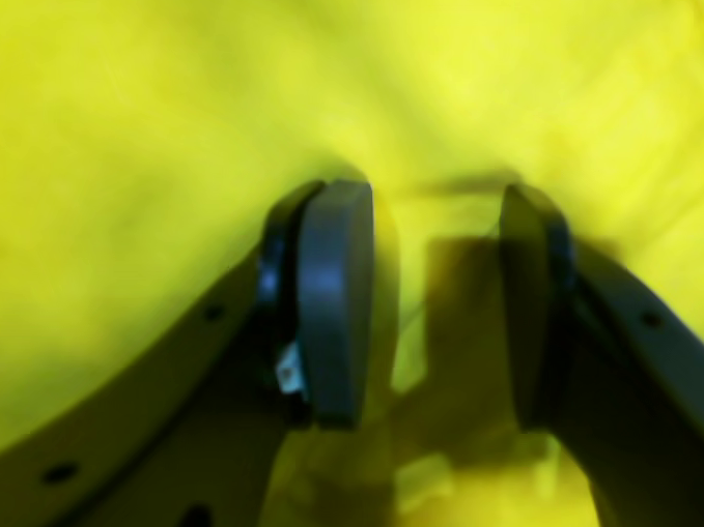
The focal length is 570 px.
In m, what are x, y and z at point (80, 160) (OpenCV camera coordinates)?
(-0.051, -0.019, 0.116)

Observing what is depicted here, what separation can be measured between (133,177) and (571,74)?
0.278 feet

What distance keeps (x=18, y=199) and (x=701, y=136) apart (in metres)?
0.130

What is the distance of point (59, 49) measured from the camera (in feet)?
0.376

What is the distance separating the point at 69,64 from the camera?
0.115m

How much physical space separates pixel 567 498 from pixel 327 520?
0.159 ft

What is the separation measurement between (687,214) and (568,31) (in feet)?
0.134

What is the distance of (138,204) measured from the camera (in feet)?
0.380

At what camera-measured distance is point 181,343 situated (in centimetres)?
7.9

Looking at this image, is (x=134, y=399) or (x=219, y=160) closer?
(x=134, y=399)

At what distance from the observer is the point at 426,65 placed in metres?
0.104

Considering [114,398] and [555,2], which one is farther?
[555,2]

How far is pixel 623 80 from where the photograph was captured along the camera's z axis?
10.0 centimetres

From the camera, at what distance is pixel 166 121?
11.4cm

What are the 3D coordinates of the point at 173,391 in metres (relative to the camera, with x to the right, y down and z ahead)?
(-0.021, 0.015, 0.070)

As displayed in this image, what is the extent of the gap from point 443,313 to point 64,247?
0.074m

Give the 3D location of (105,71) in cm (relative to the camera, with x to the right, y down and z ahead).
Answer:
(-4.5, -3.6, 11.4)

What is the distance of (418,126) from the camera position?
0.106m

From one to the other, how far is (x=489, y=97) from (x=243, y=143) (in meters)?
0.047

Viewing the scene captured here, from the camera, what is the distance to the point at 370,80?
0.350 ft
